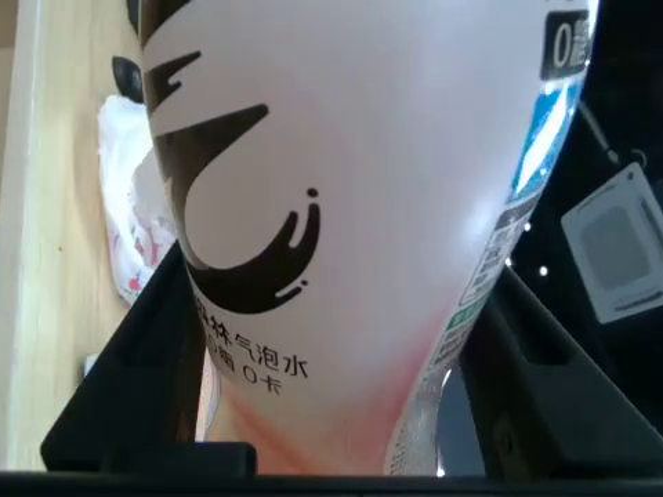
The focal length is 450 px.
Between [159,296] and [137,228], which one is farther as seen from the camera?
[137,228]

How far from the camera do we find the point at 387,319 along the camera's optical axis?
0.07m

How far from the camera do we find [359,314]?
0.07 metres

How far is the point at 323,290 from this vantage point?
0.07 meters

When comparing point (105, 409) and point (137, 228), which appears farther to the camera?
point (137, 228)

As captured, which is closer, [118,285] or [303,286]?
[303,286]

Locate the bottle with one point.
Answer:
(352, 206)

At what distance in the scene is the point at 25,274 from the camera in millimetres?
309

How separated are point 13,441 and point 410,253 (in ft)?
1.02

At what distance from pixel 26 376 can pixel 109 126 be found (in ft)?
0.89

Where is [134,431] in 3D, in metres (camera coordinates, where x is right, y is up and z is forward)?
(-0.031, -0.028, 0.068)

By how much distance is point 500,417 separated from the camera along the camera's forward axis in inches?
3.44

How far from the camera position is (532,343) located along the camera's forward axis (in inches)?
3.59

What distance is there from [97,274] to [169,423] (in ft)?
1.39

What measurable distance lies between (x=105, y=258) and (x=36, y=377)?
0.19 meters

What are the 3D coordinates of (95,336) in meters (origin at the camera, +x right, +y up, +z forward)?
(-0.222, -0.083, 0.412)

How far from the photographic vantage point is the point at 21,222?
0.31 metres

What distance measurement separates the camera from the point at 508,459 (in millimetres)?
83
